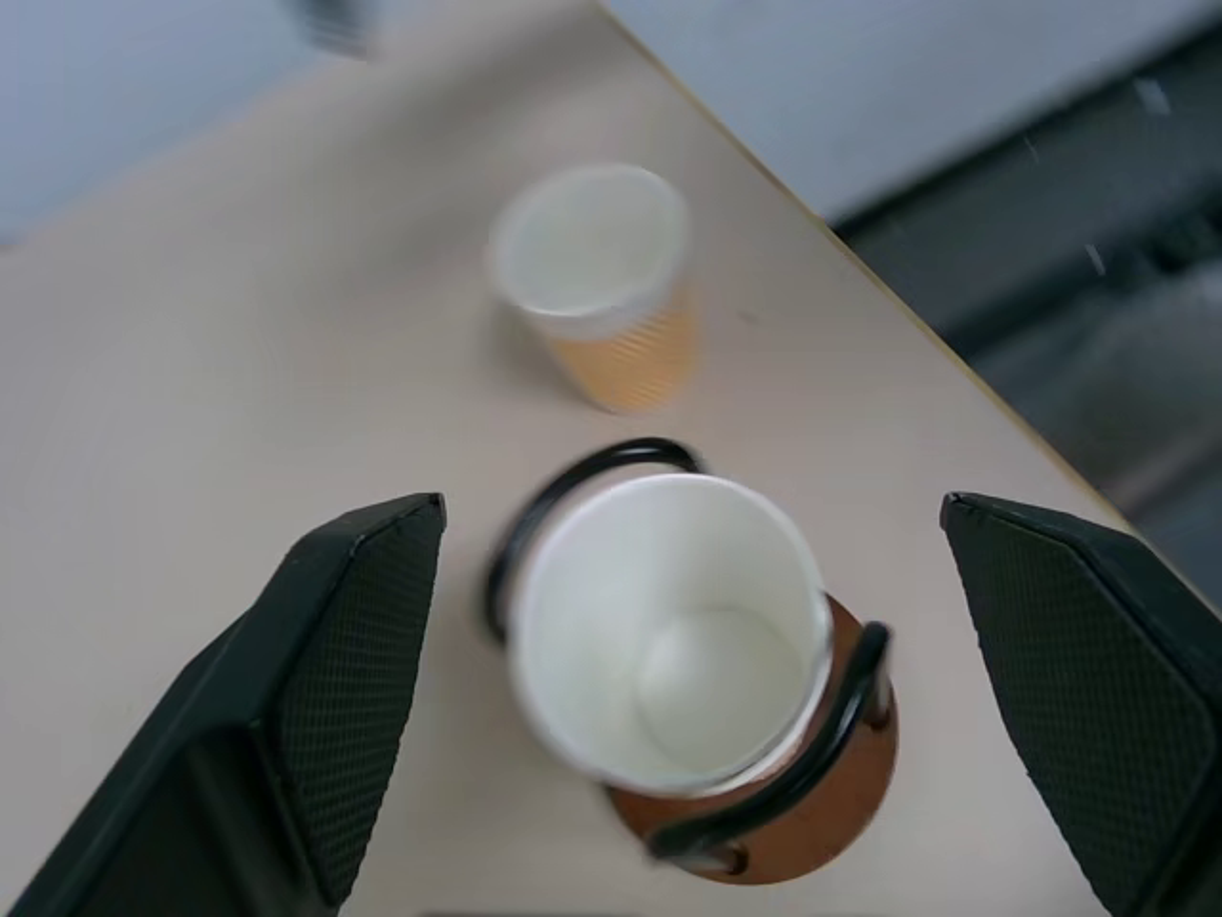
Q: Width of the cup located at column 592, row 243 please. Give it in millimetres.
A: 67 mm.
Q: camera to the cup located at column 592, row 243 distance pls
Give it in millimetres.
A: 278 mm.
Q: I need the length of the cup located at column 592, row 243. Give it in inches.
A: 3.7 in.
